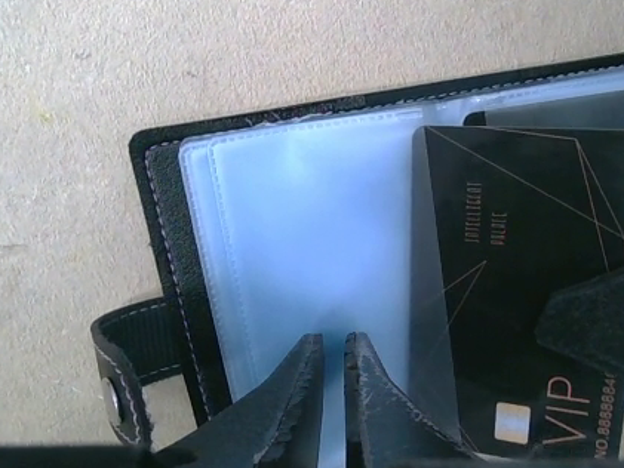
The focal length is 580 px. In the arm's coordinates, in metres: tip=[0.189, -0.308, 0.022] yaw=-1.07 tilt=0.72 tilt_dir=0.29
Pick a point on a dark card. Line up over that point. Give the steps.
Dark card: pixel (541, 211)
Spot straight below the gripper: (329, 336)
Error right in the image ≈ 0.048 m
Error up in the image ≈ 0.035 m
Image right, in the arm's axes = (cos(yaw), sin(yaw)) = (cos(-1.07), sin(-1.07)) = (0.480, -0.877)
Image up, in the arm's axes = (-sin(yaw), cos(yaw)) = (0.877, 0.480)
Move = error right × image right + error up × image up = 0.048 × (0.480, -0.877) + 0.035 × (0.877, 0.480) = (0.054, -0.025) m
New position = tip + move = (0.189, -0.308) + (0.054, -0.025) = (0.243, -0.333) m
Distance to move = √(0.054² + (-0.025)²) = 0.060 m
Lined up before the move (within 0.02 m)? 0.060 ≥ 0.02, so no
